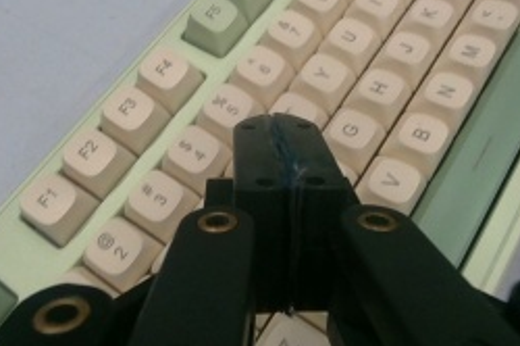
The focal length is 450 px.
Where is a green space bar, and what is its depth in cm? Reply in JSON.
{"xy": [473, 171], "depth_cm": 13.3}
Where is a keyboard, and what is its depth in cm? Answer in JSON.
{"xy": [427, 40], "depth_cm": 15.4}
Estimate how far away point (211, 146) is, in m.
0.142
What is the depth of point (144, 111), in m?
0.147
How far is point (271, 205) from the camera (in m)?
0.085
